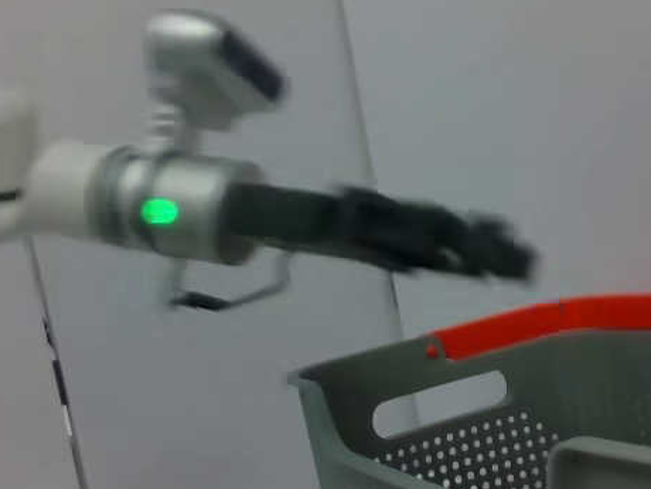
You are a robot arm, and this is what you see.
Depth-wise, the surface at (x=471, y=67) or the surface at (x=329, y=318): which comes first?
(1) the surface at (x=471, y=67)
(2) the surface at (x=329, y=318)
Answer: (1) the surface at (x=471, y=67)
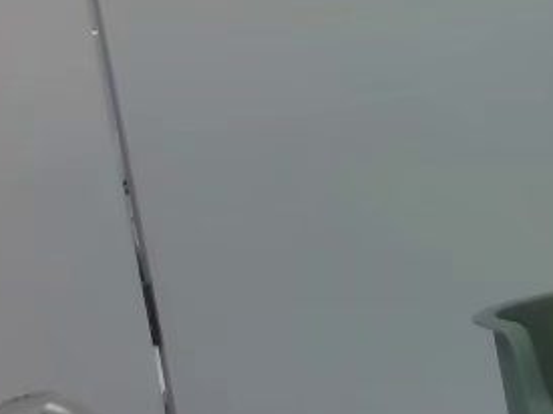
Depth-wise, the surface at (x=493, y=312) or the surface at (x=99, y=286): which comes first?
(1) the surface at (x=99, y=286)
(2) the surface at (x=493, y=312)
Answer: (2) the surface at (x=493, y=312)
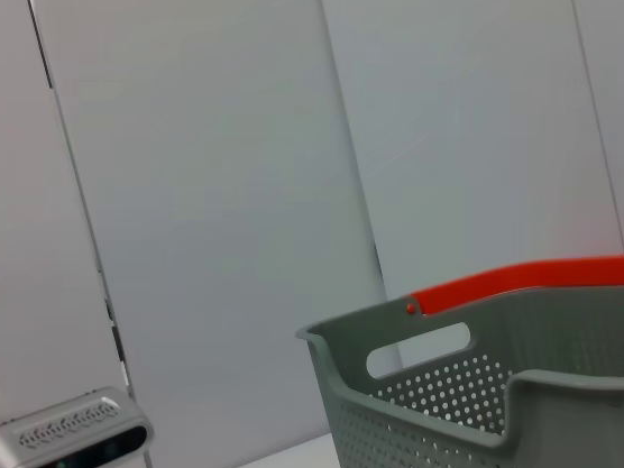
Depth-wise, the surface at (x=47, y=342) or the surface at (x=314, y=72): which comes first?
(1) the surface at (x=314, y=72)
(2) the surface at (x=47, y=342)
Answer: (2) the surface at (x=47, y=342)
